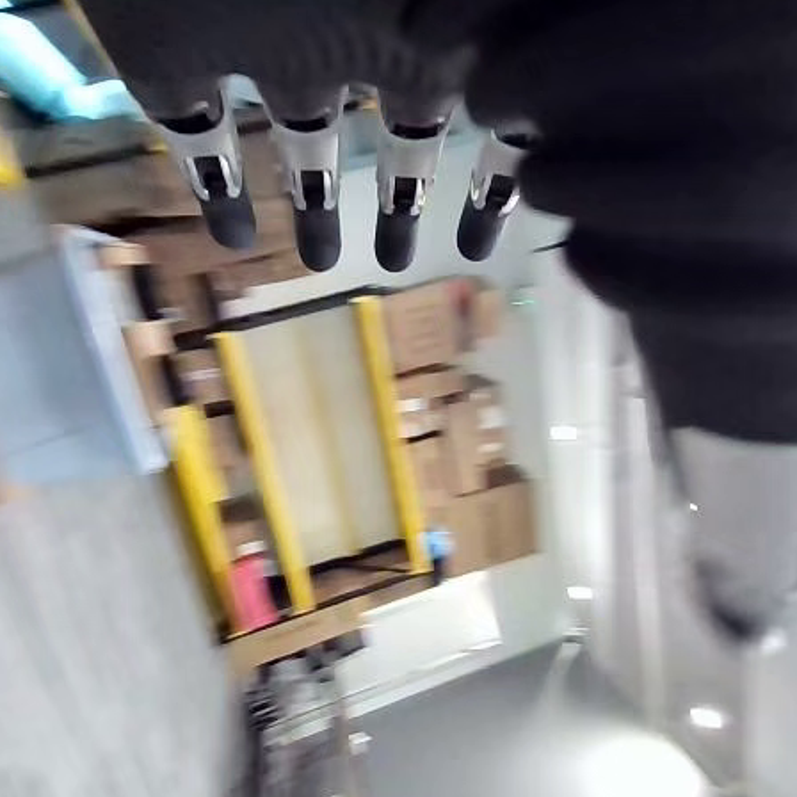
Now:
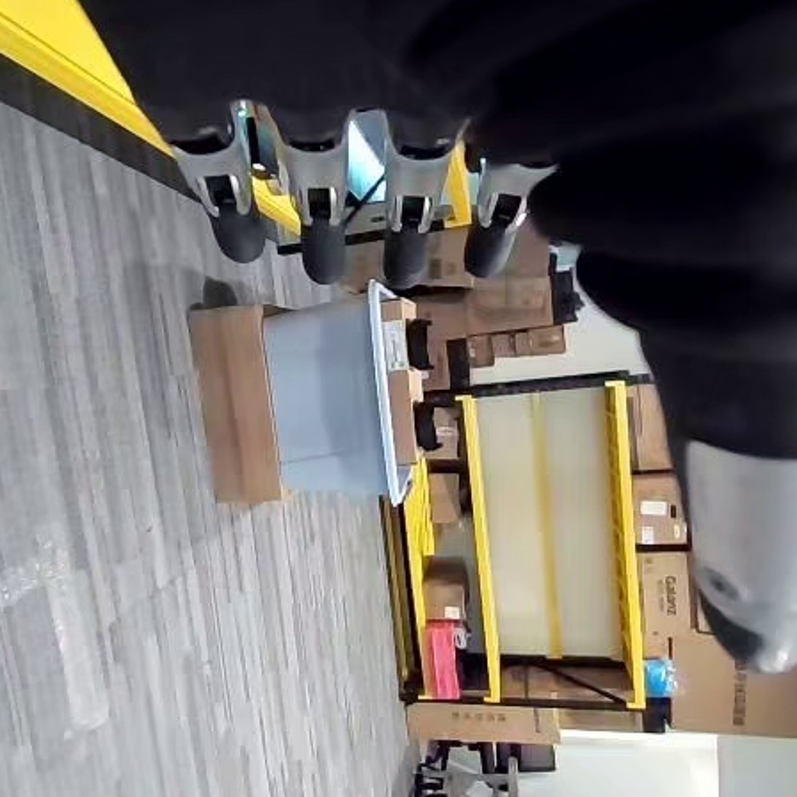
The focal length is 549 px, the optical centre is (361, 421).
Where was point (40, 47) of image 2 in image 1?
out of view
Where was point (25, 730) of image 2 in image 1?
out of view
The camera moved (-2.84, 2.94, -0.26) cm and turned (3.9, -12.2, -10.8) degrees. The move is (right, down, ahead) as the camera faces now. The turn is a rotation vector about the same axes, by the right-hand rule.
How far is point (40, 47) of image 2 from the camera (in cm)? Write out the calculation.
In image 1: out of view, so can't triangulate
Estimated depth ≈ 69.0 cm
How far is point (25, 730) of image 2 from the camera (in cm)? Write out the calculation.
In image 1: out of view, so can't triangulate
Estimated depth ≈ 80.2 cm
